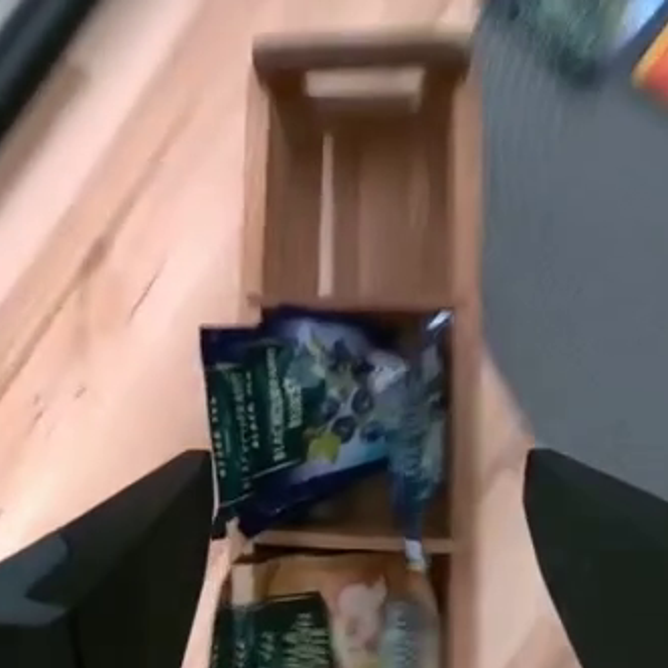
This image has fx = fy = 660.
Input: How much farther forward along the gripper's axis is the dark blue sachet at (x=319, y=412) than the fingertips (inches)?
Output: 3.7
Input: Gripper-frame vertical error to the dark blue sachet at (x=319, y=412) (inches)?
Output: down 1.1
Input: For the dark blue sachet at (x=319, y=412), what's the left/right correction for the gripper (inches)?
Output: left 0.3
